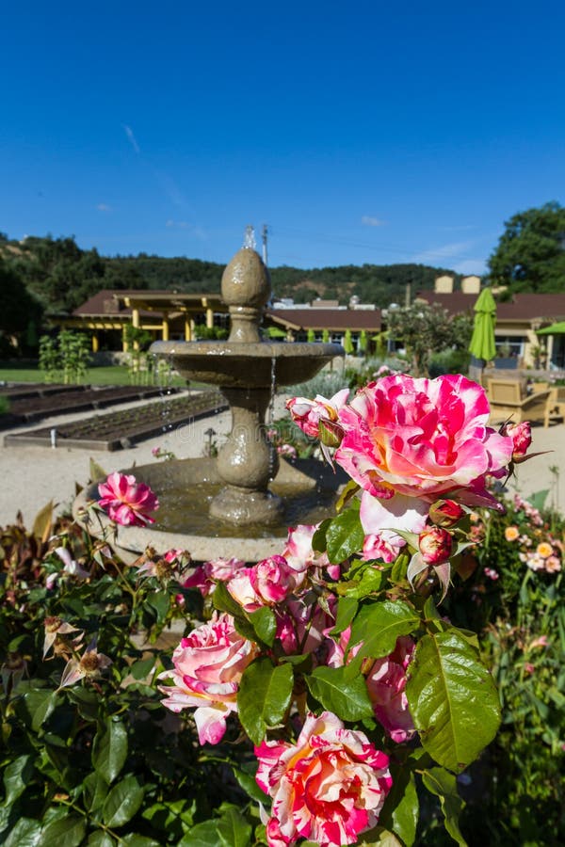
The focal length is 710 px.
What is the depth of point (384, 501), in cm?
116.5
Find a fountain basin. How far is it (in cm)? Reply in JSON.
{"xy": [208, 532], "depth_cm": 309.1}
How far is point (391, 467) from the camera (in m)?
1.124
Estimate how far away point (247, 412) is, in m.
3.259
